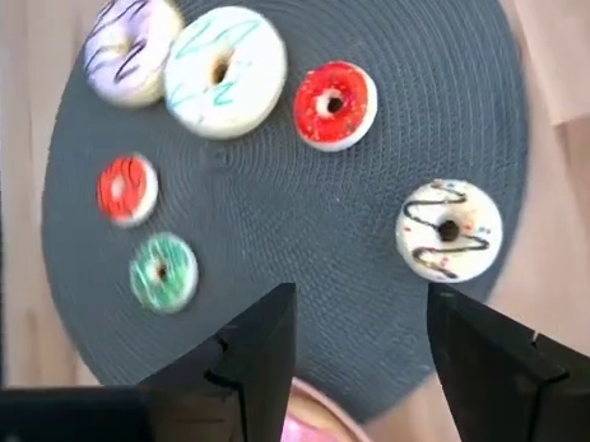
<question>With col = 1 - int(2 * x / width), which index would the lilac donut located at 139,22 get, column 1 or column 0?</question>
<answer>column 1</answer>
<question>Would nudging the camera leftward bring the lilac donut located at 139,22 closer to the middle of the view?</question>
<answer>yes</answer>
